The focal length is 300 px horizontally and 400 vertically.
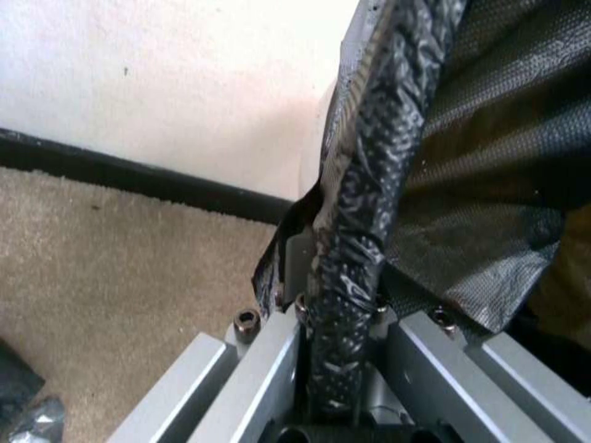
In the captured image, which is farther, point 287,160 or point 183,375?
point 287,160

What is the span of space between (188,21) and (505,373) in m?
0.34

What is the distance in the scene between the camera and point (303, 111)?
40.5 centimetres

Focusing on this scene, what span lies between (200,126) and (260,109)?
8.4cm

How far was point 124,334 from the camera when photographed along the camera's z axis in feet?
1.26

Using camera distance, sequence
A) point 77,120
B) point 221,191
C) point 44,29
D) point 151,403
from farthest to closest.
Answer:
point 221,191
point 77,120
point 44,29
point 151,403

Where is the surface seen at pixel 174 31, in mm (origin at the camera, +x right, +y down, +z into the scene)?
(-128, -151, 314)

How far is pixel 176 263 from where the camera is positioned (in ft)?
1.48

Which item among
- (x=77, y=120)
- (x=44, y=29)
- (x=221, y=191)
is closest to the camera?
(x=44, y=29)

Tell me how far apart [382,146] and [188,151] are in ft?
1.33

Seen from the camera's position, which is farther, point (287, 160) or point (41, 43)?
point (287, 160)

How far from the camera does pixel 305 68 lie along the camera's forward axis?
36.1 cm

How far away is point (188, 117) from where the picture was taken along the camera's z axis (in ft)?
1.29

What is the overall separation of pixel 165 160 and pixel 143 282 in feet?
0.44

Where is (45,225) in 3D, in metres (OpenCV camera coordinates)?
(-0.330, 0.002, 0.392)

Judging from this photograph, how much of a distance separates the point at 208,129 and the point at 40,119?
7.88 inches

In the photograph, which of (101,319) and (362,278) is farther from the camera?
(101,319)

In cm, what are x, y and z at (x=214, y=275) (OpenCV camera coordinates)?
(-12.8, 6.1, 47.2)

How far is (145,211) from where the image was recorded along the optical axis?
18.14 inches

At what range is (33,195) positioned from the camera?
15.76 inches

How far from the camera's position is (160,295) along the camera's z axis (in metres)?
0.42

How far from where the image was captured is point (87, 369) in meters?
0.35

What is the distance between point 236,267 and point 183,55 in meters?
0.25
